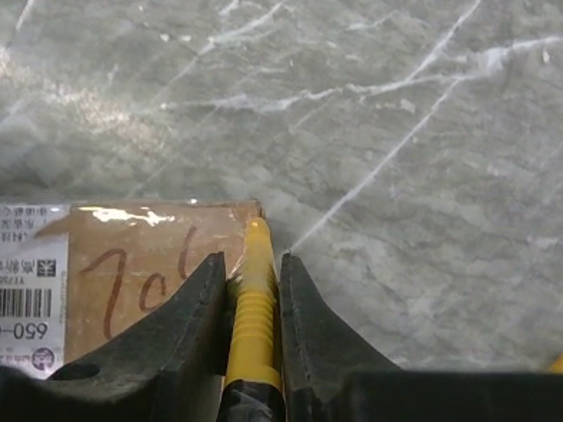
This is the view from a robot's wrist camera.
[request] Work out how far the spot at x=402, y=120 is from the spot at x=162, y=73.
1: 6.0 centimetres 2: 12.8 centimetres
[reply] 2: 12.8 centimetres
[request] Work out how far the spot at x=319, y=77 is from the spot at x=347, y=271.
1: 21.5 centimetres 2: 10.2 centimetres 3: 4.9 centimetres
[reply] 2: 10.2 centimetres
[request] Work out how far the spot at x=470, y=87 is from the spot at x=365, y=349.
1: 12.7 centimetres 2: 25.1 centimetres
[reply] 2: 25.1 centimetres
